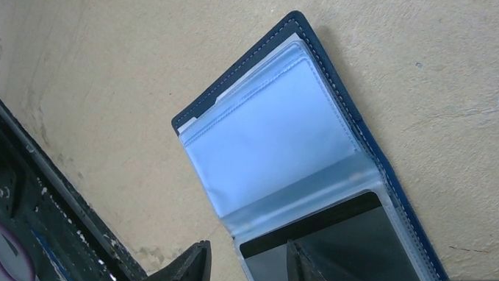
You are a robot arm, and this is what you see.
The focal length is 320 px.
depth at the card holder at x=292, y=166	16 cm.
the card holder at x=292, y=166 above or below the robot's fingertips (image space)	Above.
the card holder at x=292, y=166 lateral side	Right.
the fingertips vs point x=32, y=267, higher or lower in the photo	Higher.
